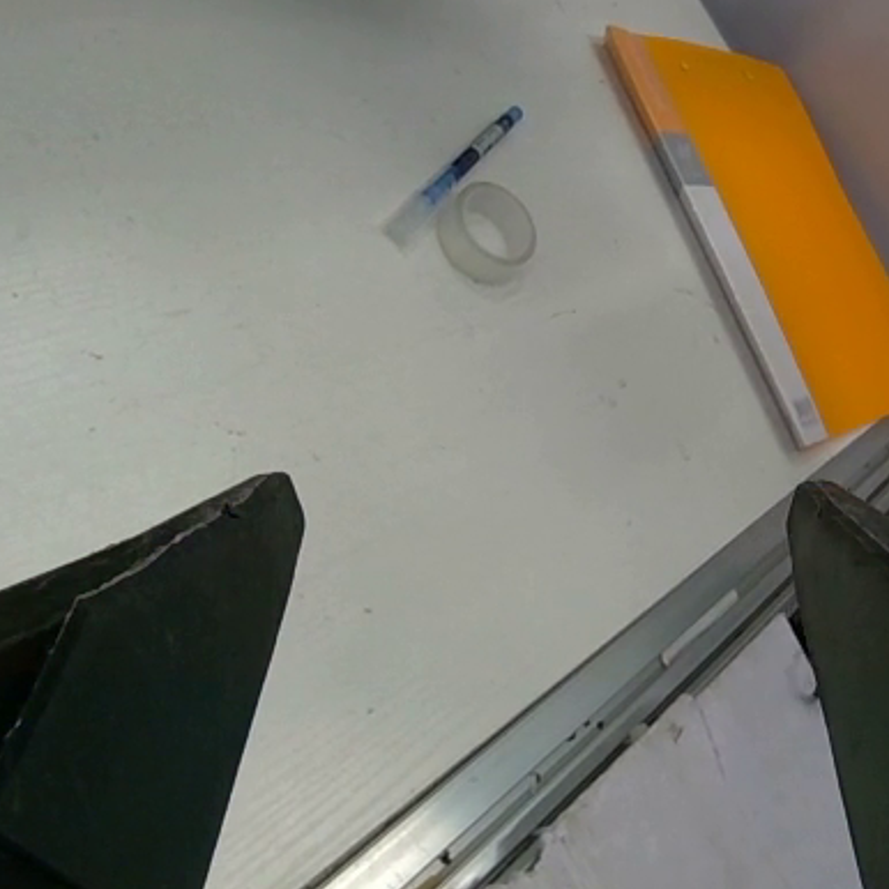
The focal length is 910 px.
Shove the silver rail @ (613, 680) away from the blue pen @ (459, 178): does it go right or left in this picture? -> Right
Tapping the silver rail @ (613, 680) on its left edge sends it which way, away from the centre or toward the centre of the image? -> Away from the centre
